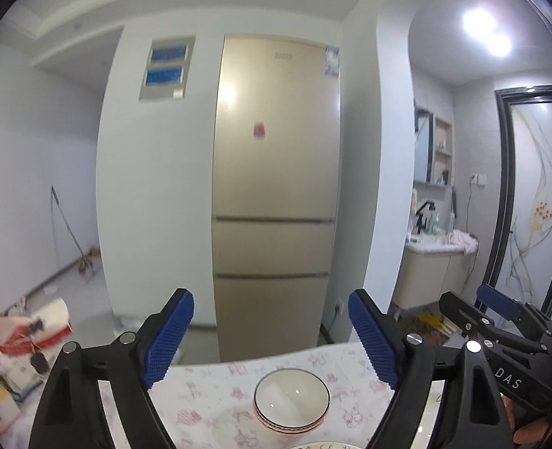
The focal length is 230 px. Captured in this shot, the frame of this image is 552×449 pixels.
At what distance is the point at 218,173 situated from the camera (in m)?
0.84

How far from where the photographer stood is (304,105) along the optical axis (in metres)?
0.83

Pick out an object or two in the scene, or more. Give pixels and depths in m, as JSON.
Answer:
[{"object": "gold fridge", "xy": [275, 186], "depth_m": 0.883}, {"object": "floral tablecloth", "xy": [212, 406], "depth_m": 0.309}]

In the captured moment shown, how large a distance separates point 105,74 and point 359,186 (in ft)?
9.62

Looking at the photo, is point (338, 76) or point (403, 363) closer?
point (403, 363)

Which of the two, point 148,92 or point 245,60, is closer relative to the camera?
point 245,60

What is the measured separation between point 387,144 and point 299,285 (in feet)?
2.65

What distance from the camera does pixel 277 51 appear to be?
2.504ft

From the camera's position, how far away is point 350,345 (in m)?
0.51

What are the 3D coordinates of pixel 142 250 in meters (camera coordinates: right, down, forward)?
(-0.893, 0.174, 1.336)

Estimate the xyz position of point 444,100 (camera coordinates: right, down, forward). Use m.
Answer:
(1.581, -1.166, 1.454)

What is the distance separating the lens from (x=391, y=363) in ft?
0.23

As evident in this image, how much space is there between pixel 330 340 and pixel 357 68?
1842 millimetres

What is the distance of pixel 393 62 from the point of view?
902 mm

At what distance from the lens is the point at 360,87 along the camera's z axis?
112.7 centimetres

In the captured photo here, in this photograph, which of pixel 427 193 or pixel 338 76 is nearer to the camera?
pixel 338 76

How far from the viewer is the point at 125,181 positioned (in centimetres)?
122.6

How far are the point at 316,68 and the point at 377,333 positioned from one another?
1.02m
